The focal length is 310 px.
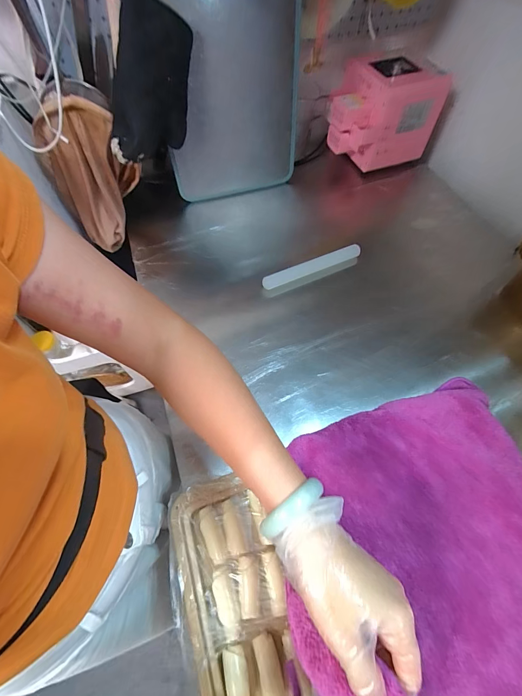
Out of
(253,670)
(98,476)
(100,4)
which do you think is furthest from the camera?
(100,4)

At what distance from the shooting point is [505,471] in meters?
0.43

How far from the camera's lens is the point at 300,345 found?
0.57 metres

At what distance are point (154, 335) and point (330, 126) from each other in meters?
0.77

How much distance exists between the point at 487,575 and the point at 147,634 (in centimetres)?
52.7

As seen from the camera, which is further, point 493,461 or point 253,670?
point 493,461

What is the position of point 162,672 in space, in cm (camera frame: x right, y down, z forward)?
(-32.1, 105.6, 101.3)

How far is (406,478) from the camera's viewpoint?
43.3 centimetres

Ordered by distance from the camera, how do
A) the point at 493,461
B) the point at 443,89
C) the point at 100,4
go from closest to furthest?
1. the point at 493,461
2. the point at 100,4
3. the point at 443,89

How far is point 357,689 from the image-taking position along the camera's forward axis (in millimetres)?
196

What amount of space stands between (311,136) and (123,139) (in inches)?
20.42

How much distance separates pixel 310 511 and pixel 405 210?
0.80m

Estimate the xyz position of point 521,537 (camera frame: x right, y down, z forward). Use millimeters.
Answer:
(330, 240, 395)

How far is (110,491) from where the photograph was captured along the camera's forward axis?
0.33 meters

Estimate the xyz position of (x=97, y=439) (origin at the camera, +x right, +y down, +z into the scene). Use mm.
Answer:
(-176, 99, 336)

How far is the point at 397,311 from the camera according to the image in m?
0.61

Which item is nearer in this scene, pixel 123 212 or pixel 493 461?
pixel 493 461

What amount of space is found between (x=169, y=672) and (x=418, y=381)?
1241mm

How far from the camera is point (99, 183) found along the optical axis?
26.28 inches

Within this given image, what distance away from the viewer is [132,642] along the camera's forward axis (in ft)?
1.57

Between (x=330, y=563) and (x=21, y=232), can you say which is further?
(x=330, y=563)

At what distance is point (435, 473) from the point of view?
0.43 metres

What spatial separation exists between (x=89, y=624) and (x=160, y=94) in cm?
72.8
